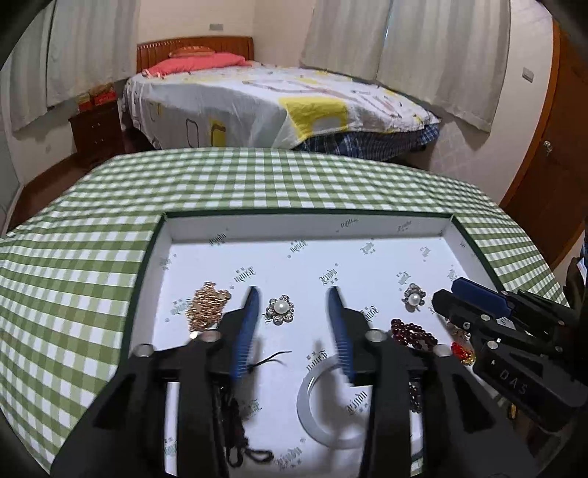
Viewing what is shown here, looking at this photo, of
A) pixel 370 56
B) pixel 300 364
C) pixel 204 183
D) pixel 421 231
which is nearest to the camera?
pixel 300 364

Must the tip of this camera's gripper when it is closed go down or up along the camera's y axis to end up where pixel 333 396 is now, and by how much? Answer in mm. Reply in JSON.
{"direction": "down", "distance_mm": 71}

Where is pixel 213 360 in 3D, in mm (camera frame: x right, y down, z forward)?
(-29, 44, 68)

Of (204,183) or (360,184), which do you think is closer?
(204,183)

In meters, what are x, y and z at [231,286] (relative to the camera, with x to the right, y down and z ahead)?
(-0.051, 0.040, 0.175)

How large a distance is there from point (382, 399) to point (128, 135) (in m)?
2.381

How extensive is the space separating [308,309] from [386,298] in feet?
0.234

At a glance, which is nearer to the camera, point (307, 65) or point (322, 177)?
point (322, 177)

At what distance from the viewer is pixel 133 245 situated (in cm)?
19.1

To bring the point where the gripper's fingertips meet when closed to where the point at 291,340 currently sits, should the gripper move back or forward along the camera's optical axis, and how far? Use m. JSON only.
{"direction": "forward", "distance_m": 0.019}

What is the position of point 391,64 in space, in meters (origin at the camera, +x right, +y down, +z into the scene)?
(0.719, -1.280, 1.196)

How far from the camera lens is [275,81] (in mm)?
646

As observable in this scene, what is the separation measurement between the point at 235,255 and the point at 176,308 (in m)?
0.072

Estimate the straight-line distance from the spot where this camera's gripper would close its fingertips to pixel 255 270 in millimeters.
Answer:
68

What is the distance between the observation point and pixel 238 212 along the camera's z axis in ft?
0.636

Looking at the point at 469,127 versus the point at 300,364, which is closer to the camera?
the point at 300,364

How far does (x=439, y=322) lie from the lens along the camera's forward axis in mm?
167

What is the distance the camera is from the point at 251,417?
0.106 m

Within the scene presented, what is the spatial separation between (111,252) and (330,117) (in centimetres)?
51.1

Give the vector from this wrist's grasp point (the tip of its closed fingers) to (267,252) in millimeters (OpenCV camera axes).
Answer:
(-24, -21, 75)

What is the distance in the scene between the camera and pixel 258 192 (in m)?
0.295

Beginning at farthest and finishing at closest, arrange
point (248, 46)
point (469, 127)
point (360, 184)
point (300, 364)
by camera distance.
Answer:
point (248, 46) > point (469, 127) > point (360, 184) > point (300, 364)

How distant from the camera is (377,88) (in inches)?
50.19

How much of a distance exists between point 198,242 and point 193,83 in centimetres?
67.5

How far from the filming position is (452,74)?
91.9 centimetres

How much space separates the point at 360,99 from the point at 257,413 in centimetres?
93.2

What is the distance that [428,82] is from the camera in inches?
41.71
